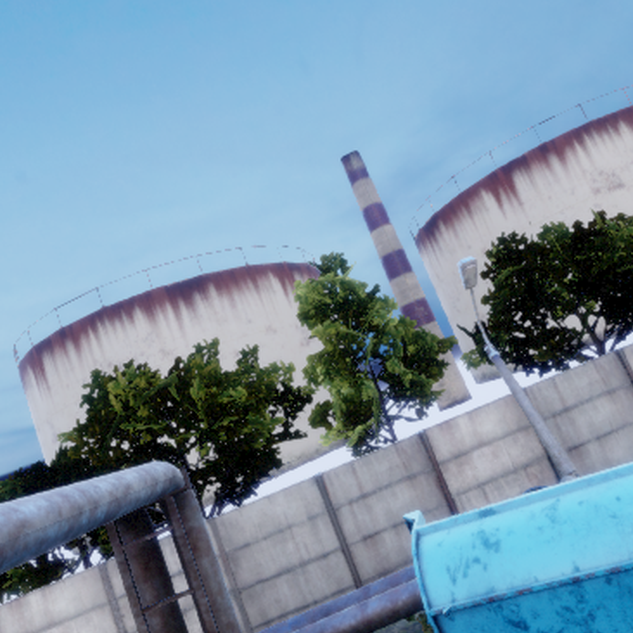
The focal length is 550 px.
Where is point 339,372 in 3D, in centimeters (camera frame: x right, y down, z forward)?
(91, 212, 2050)

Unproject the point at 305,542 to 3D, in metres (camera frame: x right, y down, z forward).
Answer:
(-0.25, 5.71, 14.01)

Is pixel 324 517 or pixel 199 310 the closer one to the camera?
pixel 324 517

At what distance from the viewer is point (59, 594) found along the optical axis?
1423cm

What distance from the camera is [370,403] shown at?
21.2 meters

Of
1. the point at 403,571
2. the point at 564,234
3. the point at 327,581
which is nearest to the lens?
the point at 403,571

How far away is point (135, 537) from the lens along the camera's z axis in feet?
31.4

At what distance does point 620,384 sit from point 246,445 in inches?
418

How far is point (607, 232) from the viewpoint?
18.1 meters

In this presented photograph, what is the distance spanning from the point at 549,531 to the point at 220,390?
1101 centimetres

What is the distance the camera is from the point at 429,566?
8037 mm

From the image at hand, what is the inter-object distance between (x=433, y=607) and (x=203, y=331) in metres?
74.6

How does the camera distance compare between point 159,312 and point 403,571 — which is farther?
point 159,312

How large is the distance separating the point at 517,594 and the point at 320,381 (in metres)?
15.0

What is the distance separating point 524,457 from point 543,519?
705 centimetres

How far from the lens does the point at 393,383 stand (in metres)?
19.6

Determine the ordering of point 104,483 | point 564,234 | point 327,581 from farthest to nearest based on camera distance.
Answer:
point 564,234 > point 327,581 > point 104,483

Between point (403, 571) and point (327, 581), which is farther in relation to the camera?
point (327, 581)

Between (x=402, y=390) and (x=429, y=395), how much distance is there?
106cm

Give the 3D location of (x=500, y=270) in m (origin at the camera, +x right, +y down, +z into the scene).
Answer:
(7.06, -1.70, 20.68)

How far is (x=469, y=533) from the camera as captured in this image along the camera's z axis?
26.6 ft

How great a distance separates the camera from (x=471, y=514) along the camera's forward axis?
8439 mm

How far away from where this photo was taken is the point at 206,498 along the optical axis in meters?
75.0
